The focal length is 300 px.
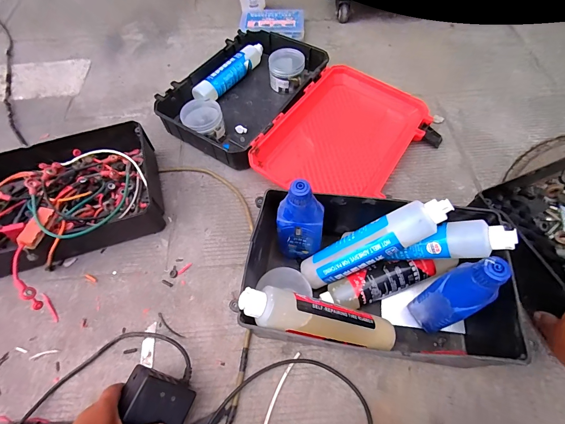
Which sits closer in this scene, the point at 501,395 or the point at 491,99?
the point at 501,395

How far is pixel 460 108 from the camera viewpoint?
0.72m

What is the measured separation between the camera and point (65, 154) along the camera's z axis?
0.59m

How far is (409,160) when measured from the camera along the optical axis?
637 millimetres

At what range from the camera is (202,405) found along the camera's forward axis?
0.43 metres

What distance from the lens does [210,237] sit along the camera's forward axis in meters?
0.56

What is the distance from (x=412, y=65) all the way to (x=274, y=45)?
36.9cm

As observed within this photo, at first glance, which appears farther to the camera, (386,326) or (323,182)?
(323,182)

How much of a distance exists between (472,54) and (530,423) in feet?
2.78

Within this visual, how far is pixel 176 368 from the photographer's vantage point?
455mm

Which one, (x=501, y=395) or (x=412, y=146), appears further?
(x=412, y=146)

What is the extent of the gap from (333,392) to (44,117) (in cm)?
86.3

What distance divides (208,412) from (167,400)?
75 millimetres

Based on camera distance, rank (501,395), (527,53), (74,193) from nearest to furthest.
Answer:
(501,395)
(74,193)
(527,53)

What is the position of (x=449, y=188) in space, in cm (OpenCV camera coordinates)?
(32.7, -4.7, 59.8)

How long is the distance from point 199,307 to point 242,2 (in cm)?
85.0

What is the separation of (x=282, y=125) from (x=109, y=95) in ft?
1.50

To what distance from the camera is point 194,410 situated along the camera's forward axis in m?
0.43

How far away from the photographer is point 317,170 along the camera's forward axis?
2.000 ft

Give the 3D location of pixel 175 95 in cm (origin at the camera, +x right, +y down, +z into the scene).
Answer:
(-23.7, -25.8, 67.9)

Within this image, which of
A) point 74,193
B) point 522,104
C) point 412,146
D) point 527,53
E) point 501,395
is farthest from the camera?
point 527,53

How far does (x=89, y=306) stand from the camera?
1.651 feet

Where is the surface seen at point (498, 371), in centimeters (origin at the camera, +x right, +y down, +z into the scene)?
(31.4, 23.2, 44.4)
